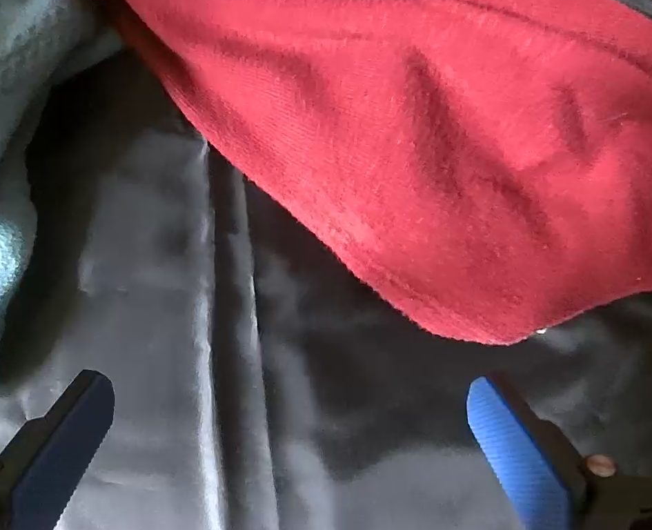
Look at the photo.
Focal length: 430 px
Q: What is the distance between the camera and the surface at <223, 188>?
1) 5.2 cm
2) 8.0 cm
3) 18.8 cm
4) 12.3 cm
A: 3
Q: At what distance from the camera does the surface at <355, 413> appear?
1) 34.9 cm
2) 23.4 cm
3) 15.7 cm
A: 3
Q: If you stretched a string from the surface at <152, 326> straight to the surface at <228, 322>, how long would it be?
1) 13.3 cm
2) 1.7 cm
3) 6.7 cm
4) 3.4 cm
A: 4
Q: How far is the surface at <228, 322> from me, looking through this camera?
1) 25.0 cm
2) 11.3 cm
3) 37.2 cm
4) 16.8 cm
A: 4
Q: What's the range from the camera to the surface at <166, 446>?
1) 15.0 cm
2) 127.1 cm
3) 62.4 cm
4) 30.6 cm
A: 1
